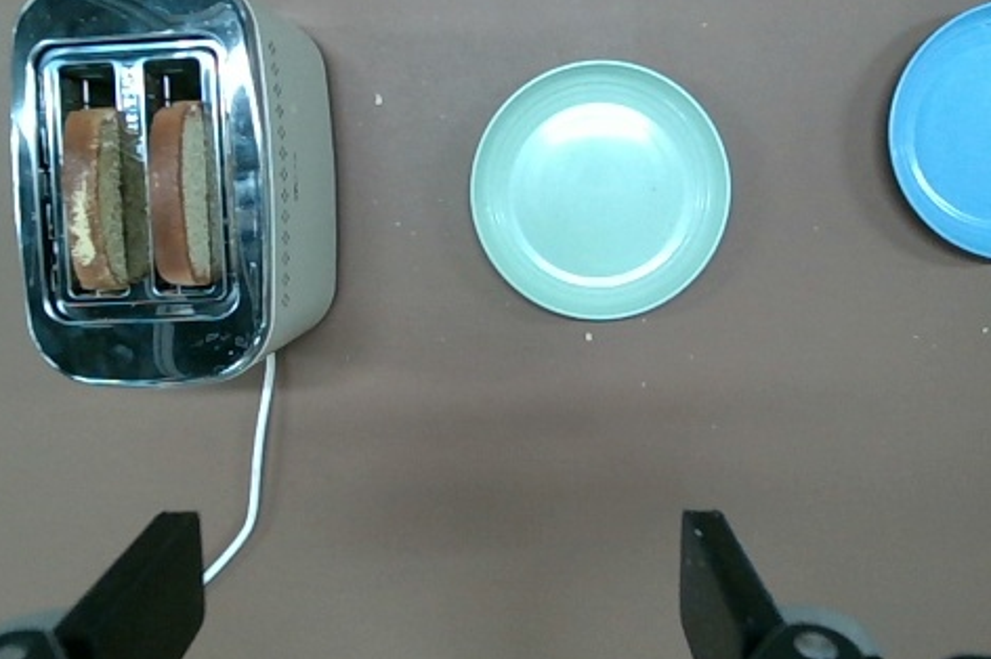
**Question:** If a loop walks image rows from top to bottom, which of the toaster near (133, 38) or the slice near (183, 181) does it hit last?
**Answer:** the slice

**Question:** Turning the photo upside down by flipping it top to bottom, on which side would the toaster near (133, 38) appear, left or right?
**Answer:** left

**Question:** If the camera rolled a half turn around its lens axis, which side of the image would the toaster near (133, 38) be on, left or right?
**Answer:** right

